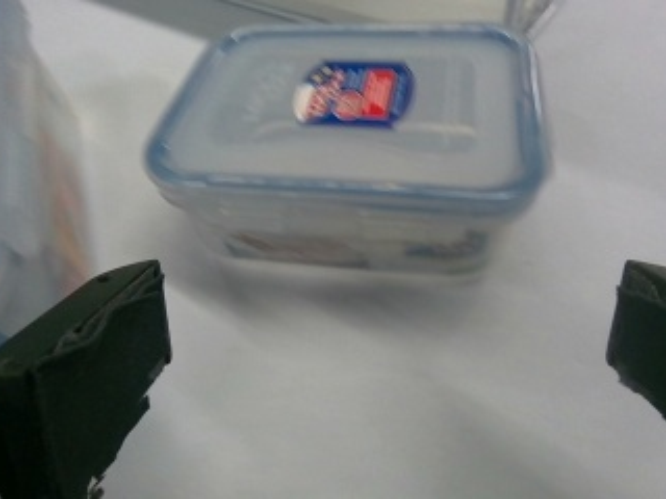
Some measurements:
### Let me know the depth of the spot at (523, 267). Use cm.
Roughly 16.6 centimetres.

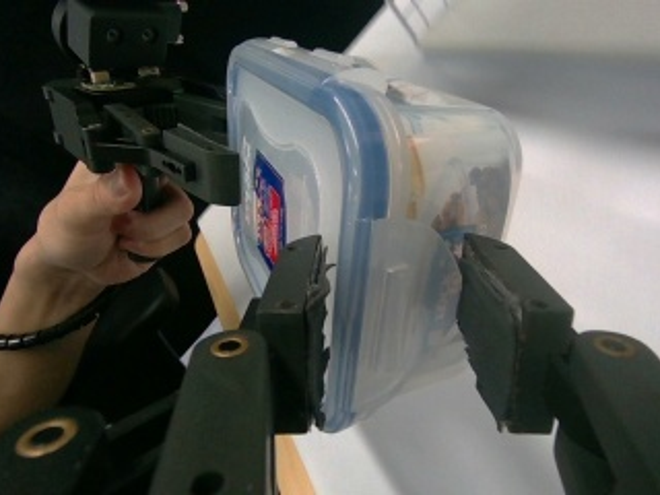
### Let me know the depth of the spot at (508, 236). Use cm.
Roughly 22.1 centimetres.

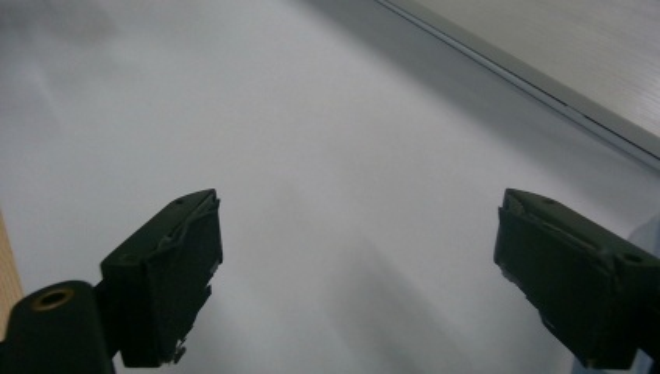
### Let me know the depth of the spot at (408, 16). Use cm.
Roughly 24.5 centimetres.

